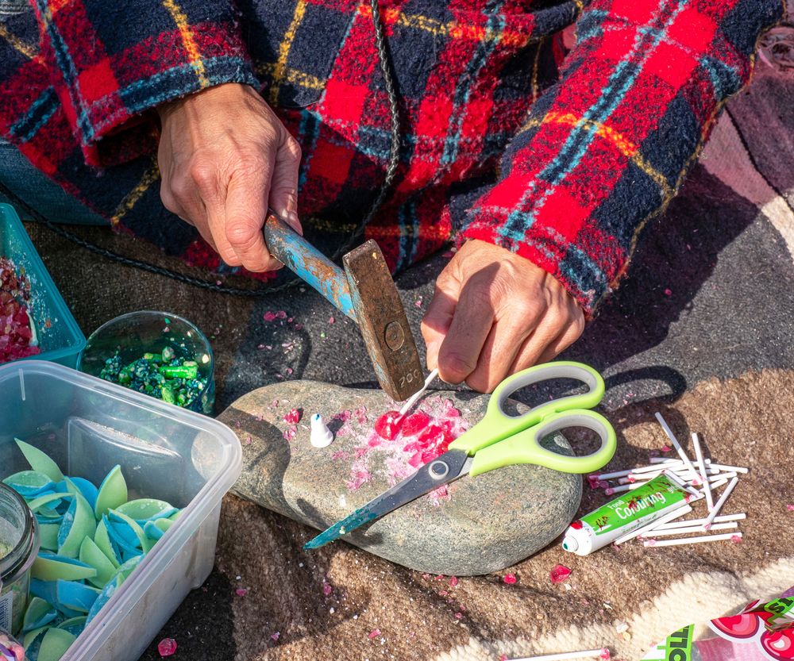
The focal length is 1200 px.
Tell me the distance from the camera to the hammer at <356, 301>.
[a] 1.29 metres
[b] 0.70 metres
b
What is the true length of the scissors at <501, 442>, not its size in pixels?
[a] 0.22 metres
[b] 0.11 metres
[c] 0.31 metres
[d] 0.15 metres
a
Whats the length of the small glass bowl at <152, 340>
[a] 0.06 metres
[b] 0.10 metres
b
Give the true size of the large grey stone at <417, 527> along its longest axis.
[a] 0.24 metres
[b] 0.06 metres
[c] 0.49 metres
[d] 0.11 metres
a
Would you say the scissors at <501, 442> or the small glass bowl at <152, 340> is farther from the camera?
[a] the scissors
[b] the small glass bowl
b
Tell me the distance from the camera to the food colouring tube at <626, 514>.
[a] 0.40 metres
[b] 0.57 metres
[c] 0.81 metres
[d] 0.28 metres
c
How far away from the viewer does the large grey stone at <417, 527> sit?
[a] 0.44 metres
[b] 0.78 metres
b
